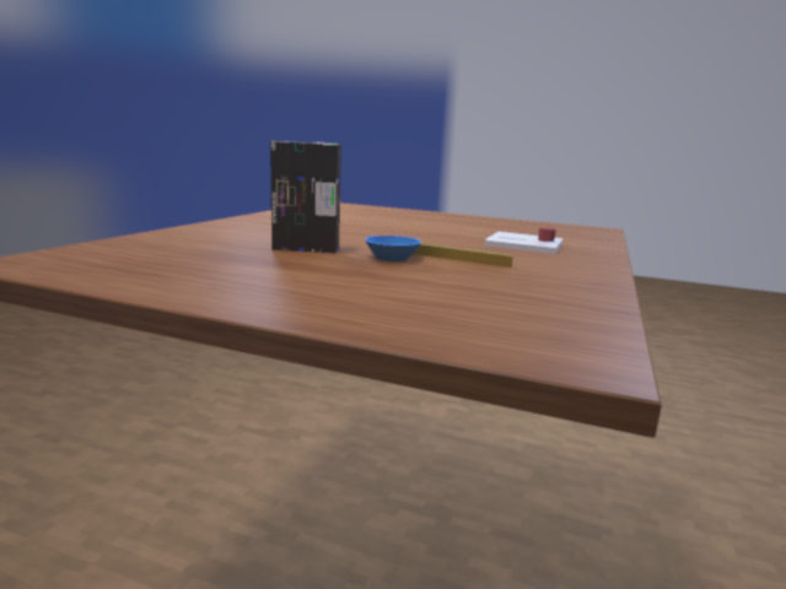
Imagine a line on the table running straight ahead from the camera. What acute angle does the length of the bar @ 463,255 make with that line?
about 65°
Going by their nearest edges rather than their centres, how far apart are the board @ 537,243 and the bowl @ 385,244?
about 18 centimeters
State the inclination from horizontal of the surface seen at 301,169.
about 90°
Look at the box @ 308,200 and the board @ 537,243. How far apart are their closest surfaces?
about 27 centimeters
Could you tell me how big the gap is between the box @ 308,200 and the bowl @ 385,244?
about 5 centimeters
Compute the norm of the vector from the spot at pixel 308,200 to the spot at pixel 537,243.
about 41 centimeters
